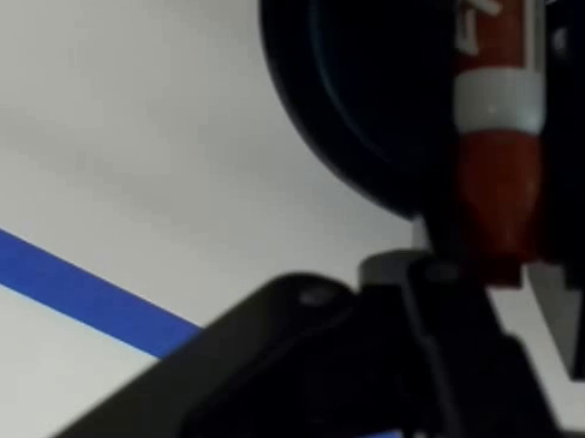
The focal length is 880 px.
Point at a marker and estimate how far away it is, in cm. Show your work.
Position in the image: (497, 36)
Edge pixels: (455, 27), (543, 27)
Apparent size = 543 − 455 = 88 px
True size ≈ 1.4 cm
Depth = focal length × true size ÷ apparent size = 880 × 1.4 ÷ 88 = 14.0 cm
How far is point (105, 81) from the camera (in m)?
0.257
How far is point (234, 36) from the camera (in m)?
0.248
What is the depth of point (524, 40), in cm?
14.3
